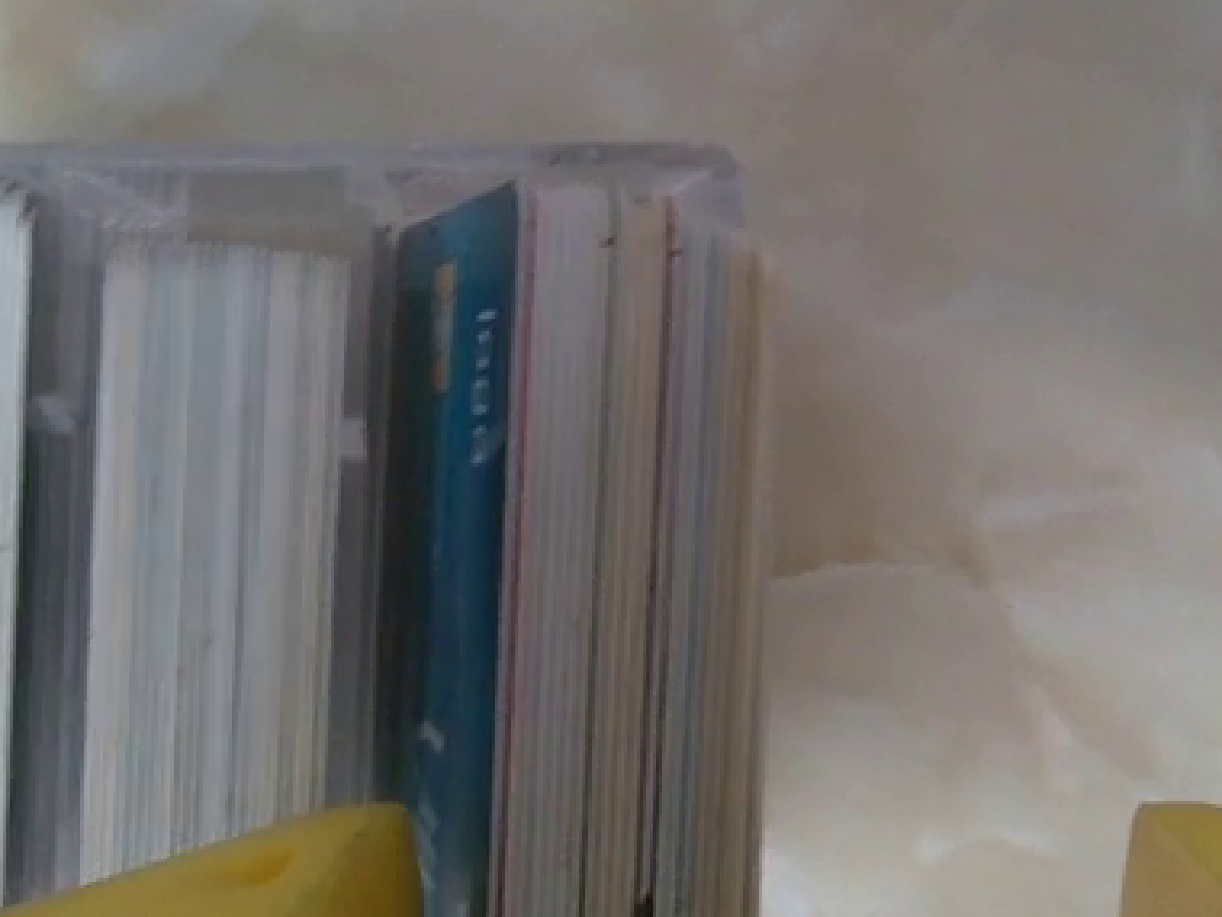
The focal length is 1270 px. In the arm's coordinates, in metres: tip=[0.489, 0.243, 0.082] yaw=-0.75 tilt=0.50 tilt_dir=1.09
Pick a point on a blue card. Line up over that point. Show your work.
Blue card: at (455, 664)
Where the gripper would land: (846, 682)
Error right in the picture ~ -0.026 m
Error up in the picture ~ 0.014 m
Picture right, in the arm's axes = (cos(yaw), sin(yaw)) = (cos(-0.75), sin(-0.75)) = (0.732, -0.682)
Picture up, in the arm's axes = (-sin(yaw), cos(yaw)) = (0.682, 0.732)
Move = error right * picture right + error up * picture up = -0.026 * (0.732, -0.682) + 0.014 * (0.682, 0.732) = (-0.009, 0.028) m
Goal = tip + move = (0.489, 0.243) + (-0.009, 0.028) = (0.480, 0.271) m
Length of the move = sqrt((-0.009)**2 + 0.028**2) = 0.029 m
Lined up before moving (within 0.02 m)? 0.029 >= 0.02, so no
